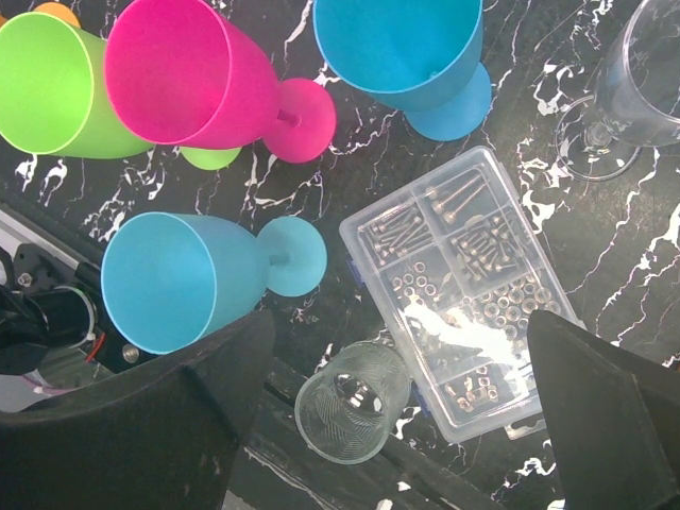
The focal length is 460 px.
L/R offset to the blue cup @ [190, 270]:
left 5.9 inches
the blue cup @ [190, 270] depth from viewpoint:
13.0 inches
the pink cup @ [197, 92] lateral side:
left
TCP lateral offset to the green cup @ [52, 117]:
left 9.2 inches
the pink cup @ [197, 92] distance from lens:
12.6 inches
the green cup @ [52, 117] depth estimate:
12.1 inches
